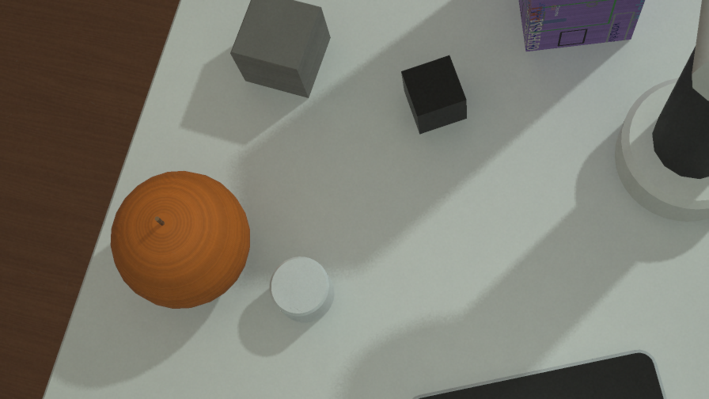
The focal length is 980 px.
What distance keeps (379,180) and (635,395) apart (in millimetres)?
199

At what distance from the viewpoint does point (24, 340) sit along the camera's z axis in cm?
148.3

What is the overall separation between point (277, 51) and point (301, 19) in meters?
0.026

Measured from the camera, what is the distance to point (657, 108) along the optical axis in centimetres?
57.3

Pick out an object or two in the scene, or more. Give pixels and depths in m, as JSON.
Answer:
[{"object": "cube", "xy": [434, 94], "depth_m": 0.594}, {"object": "block", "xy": [282, 45], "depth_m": 0.600}, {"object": "cylinder", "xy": [301, 289], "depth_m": 0.575}]

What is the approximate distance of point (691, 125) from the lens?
1.633 ft

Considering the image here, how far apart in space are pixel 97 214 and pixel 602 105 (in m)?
1.074

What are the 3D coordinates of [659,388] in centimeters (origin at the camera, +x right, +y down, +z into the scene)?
(17.3, 10.7, 55.4)

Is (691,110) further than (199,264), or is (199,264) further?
(199,264)

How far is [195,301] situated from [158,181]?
2.83 inches

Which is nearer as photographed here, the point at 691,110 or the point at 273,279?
the point at 691,110

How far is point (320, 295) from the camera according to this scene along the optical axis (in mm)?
573

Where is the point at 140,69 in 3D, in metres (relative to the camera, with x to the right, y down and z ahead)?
(-0.349, -0.212, 1.591)

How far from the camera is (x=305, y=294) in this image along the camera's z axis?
57.4 cm

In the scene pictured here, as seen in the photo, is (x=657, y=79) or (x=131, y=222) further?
(x=657, y=79)

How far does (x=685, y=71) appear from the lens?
0.481 meters

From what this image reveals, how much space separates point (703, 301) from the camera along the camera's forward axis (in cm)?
57.3

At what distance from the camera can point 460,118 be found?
618mm
